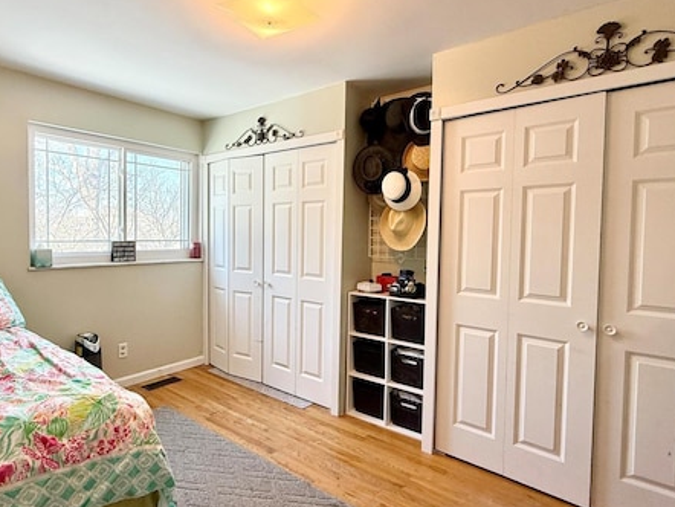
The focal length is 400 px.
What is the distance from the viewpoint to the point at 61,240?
9.18ft

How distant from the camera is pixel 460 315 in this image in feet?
8.05

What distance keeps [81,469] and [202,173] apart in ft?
9.90

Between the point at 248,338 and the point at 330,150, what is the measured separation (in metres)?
1.76

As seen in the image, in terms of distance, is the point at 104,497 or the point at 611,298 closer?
the point at 104,497

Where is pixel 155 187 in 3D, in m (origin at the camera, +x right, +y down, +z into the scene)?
(-1.65, -0.60, 3.42)

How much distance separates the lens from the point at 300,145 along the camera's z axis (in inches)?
121

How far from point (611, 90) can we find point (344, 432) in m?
2.38

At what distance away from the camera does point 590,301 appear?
2090 mm

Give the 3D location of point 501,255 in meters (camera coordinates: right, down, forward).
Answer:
(0.85, 0.01, 2.32)

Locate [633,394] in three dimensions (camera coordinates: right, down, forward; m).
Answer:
(1.30, 0.63, 2.03)

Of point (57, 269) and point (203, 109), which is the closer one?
point (57, 269)

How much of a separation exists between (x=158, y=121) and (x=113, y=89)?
0.52 metres

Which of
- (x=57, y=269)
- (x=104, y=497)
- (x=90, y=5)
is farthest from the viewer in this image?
(x=57, y=269)

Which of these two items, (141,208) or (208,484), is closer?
(208,484)

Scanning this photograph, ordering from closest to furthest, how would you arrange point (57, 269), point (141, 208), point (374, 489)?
point (374, 489) < point (57, 269) < point (141, 208)

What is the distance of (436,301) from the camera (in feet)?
8.24

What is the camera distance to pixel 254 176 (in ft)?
11.0

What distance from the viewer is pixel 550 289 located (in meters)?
2.18

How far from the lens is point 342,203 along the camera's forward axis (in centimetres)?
288

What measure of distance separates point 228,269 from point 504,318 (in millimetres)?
2302

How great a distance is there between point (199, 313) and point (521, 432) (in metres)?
2.77

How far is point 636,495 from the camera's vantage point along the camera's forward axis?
80.1 inches
